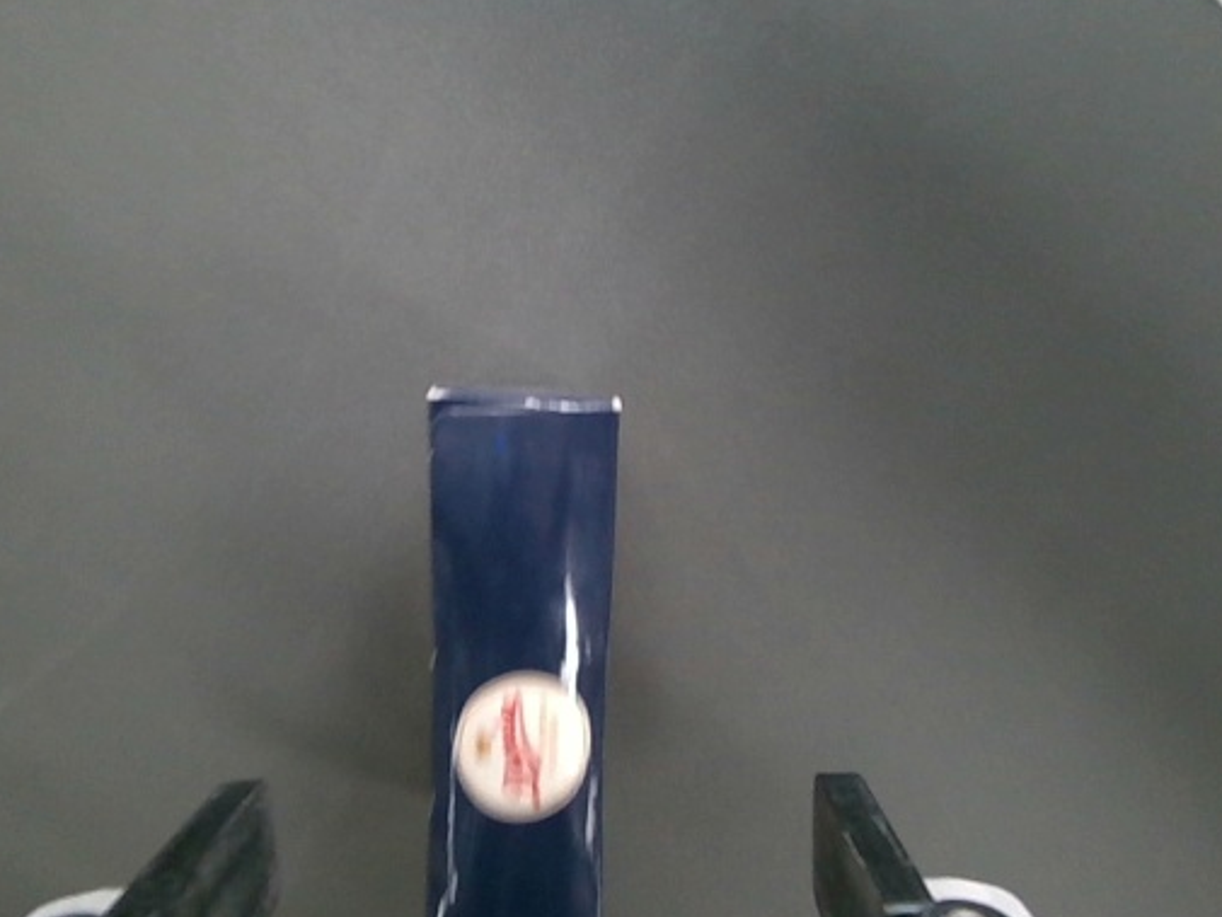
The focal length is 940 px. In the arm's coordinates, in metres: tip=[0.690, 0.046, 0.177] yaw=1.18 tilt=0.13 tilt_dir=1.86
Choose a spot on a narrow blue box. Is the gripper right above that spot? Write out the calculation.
Narrow blue box: at (523, 610)
Where the gripper would land: (528, 690)
Offset right in the image ≈ 0.000 m
Offset up in the image ≈ 0.018 m
Image right, in the arm's axes = (cos(yaw), sin(yaw)) = (cos(1.18), sin(1.18)) = (0.381, 0.925)
Image up, in the arm's axes = (-sin(yaw), cos(yaw)) = (-0.925, 0.381)
Move = offset right × image right + offset up × image up = 0.000 × (0.381, 0.925) + 0.018 × (-0.925, 0.381) = (-0.017, 0.007) m
New position = tip + move = (0.690, 0.046) + (-0.017, 0.007) = (0.673, 0.053) m
Length of the move = √((-0.017)² + 0.007²) = 0.018 m
Lined up (within 0.02 m)? 0.018 < 0.02, so yes
